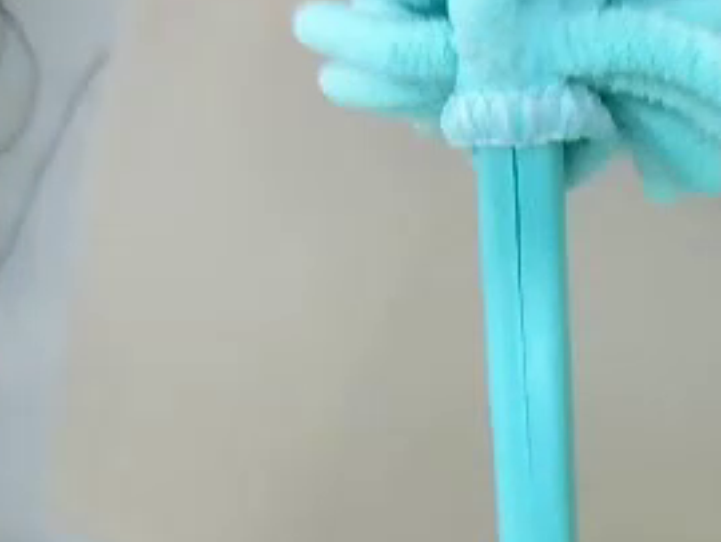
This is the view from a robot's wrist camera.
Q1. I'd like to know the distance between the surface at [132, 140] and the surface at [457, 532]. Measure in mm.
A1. 343 mm

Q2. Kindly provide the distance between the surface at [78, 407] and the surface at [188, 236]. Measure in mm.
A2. 156 mm

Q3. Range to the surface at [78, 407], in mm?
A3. 680 mm

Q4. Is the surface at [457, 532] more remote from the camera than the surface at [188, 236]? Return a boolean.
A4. false

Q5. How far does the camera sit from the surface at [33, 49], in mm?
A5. 1905 mm

